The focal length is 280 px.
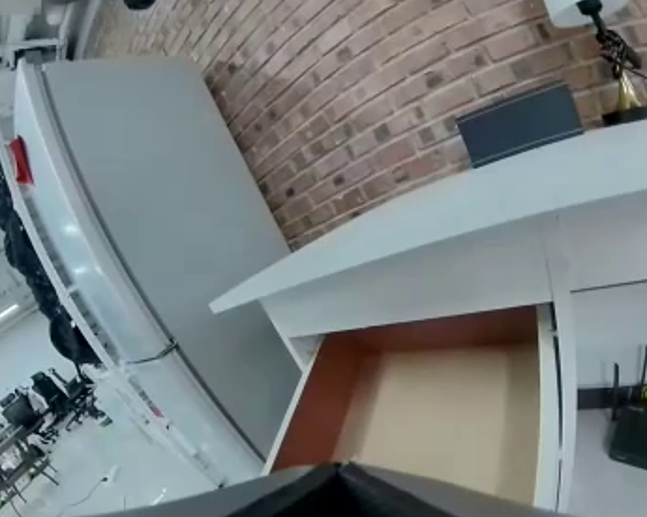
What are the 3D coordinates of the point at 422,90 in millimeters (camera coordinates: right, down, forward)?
(225, -405, 634)

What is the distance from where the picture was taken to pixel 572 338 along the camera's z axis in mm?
160

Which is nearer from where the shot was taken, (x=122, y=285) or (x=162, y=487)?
(x=122, y=285)

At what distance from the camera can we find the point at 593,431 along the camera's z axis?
48.6cm

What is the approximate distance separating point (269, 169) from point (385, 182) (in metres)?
0.415

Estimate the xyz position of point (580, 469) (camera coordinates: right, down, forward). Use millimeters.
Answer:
(665, 496, 429)

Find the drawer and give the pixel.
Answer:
(456,407)

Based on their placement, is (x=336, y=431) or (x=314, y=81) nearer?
(x=336, y=431)

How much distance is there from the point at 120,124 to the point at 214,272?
0.462 meters

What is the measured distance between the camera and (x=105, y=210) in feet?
1.870

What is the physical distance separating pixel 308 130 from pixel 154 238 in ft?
1.700

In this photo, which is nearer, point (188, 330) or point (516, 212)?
point (516, 212)

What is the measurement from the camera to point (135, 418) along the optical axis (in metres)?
1.630

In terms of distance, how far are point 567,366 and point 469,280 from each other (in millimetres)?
106

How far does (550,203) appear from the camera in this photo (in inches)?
4.12

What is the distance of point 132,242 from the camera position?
1.960 ft

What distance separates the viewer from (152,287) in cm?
60.2

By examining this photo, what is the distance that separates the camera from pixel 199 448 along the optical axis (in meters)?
0.829
